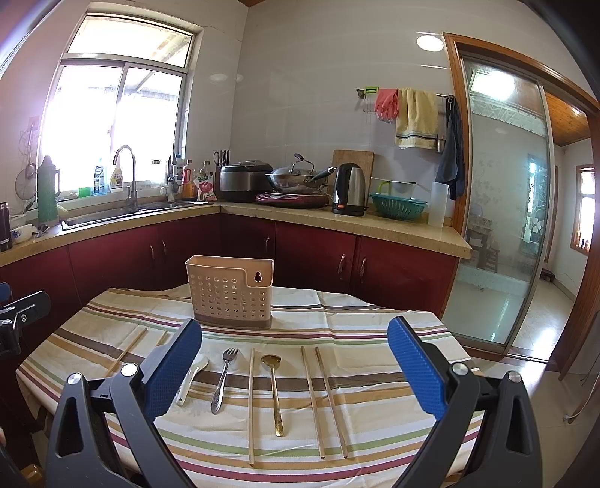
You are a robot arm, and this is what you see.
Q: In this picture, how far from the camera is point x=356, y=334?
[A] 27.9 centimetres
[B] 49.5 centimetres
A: [B]
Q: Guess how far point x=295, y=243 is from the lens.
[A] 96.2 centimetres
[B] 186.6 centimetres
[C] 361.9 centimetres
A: [A]
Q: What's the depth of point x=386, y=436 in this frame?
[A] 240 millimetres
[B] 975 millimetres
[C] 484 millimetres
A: [A]
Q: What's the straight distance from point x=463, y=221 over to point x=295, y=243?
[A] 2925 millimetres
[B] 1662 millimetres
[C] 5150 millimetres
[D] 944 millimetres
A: [D]
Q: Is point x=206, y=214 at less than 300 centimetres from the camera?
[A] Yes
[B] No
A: [A]
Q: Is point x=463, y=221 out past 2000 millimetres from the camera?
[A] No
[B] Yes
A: [A]
